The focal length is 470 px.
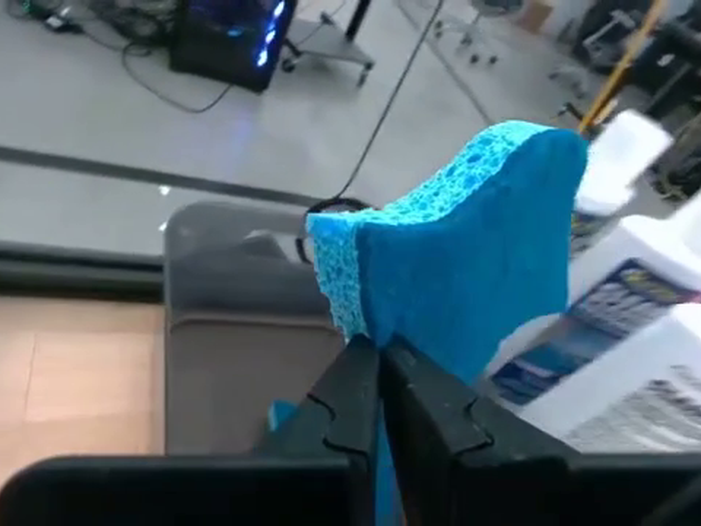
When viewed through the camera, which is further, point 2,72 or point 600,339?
point 2,72

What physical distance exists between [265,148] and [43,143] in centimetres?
82.1

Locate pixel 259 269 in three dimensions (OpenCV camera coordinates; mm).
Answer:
(-50, 4, 259)

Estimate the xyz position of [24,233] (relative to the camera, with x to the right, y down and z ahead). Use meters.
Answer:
(-0.887, -0.082, 1.237)

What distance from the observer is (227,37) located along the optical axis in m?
2.094

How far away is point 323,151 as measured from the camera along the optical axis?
85.53 inches

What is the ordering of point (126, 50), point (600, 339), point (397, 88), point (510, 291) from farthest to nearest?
point (397, 88) → point (126, 50) → point (600, 339) → point (510, 291)

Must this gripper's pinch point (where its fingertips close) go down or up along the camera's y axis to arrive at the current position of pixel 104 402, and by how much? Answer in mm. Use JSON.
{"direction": "down", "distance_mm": 46}

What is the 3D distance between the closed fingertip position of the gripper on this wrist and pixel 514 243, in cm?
4.2

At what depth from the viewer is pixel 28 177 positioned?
136.9 centimetres

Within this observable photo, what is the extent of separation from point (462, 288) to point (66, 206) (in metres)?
1.529

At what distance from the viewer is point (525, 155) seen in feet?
0.369

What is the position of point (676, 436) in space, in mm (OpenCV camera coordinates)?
(141, 75, 208)

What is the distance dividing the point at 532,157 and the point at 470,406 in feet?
0.223

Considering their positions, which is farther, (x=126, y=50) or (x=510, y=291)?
(x=126, y=50)

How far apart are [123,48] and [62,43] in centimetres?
24.9

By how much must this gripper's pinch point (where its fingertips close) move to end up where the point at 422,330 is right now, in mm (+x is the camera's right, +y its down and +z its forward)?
(11, -5, -2)

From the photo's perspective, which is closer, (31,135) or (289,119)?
(31,135)

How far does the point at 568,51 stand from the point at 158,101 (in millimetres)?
5129

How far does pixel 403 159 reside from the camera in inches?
96.33

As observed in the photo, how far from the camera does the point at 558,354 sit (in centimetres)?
27.8

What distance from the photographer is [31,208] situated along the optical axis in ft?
4.266

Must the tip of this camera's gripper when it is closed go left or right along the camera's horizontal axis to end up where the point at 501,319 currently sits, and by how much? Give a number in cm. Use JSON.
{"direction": "right", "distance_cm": 3.2}

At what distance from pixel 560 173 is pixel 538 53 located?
6085mm

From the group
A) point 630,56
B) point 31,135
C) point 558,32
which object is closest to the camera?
point 630,56

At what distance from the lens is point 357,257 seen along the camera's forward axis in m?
0.096

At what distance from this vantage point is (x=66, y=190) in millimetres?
1400
